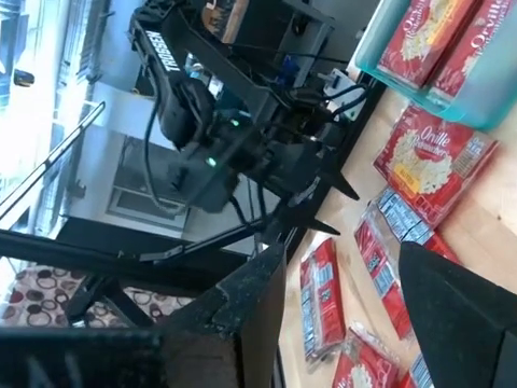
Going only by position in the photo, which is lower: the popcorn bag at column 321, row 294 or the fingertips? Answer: the popcorn bag at column 321, row 294
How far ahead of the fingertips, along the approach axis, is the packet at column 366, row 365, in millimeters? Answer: 194 millimeters
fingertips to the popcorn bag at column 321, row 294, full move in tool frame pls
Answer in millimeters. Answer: right: 10 millimeters, down: 260 millimeters and forward: 332 millimeters
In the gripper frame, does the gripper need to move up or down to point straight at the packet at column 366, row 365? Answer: down
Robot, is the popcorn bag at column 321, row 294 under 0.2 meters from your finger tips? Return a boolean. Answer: false
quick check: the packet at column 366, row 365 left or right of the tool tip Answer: right
